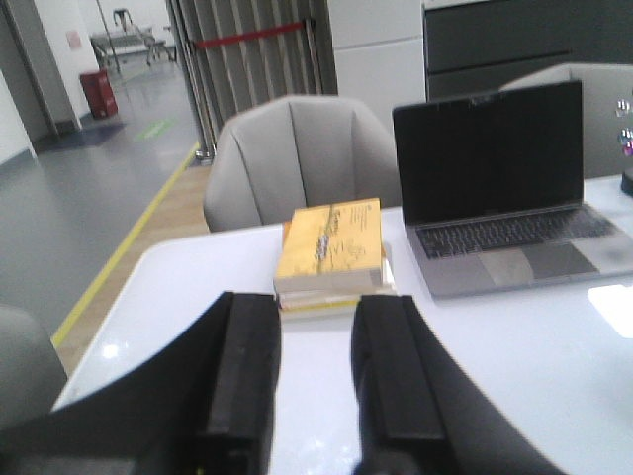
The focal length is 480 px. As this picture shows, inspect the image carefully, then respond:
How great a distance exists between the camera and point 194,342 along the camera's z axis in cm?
9.0

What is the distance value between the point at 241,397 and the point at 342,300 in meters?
0.576

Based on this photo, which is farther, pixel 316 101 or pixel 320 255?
pixel 316 101

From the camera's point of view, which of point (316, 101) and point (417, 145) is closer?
point (417, 145)

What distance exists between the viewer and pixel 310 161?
1187 mm

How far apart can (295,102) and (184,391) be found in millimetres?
1153

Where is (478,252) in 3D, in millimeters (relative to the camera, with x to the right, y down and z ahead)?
(239, 56, 724)

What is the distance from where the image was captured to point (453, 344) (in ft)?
1.888

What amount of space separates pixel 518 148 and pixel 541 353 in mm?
372

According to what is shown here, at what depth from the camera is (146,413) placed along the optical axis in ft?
0.224

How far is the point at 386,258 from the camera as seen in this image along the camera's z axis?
70.1cm

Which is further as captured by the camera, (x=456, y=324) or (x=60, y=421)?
(x=456, y=324)

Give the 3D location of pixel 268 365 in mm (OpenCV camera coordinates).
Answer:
(-9, 27, 89)

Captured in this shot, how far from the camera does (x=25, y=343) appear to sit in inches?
29.18

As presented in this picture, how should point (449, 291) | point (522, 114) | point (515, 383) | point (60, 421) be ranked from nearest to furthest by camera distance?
point (60, 421) → point (515, 383) → point (449, 291) → point (522, 114)

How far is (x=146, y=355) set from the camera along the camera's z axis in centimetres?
63.9

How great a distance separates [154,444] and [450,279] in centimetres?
65.2

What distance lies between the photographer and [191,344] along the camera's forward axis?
89mm

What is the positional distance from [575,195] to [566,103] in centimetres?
15.5

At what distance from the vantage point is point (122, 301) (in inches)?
30.10

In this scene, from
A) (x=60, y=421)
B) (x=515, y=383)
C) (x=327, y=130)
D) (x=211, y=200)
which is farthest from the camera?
(x=327, y=130)

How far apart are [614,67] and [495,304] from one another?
2.393ft

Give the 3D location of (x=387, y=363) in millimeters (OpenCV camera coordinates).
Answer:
(12, 26, 87)
